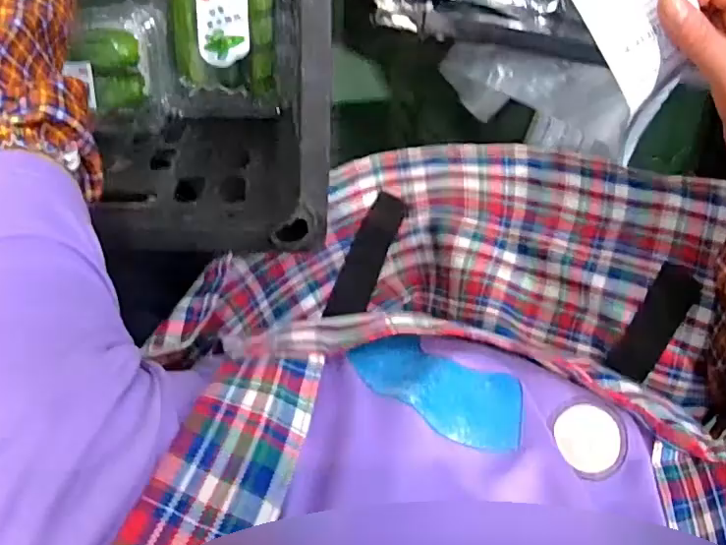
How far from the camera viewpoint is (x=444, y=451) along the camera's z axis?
222mm

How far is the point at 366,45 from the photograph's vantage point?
0.56 m

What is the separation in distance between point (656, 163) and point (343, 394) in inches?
22.04

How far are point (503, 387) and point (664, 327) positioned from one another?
18.6 centimetres

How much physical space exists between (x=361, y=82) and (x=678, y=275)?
0.37 m

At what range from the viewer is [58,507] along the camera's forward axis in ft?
0.43

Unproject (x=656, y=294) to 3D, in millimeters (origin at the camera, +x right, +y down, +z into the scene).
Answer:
(200, 21, 373)

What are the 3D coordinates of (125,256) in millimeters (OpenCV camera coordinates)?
(-149, -8, 358)

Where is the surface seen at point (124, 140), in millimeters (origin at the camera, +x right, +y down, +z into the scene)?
(-213, -117, 502)

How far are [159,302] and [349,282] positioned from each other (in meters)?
0.17

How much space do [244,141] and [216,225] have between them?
13.0 centimetres

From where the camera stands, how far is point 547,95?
0.51m

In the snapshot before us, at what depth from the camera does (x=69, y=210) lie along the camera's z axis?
230 millimetres

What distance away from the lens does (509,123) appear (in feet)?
2.06

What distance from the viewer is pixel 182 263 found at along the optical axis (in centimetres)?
36.5

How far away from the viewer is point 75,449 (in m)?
0.14

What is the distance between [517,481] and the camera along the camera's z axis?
0.22 metres
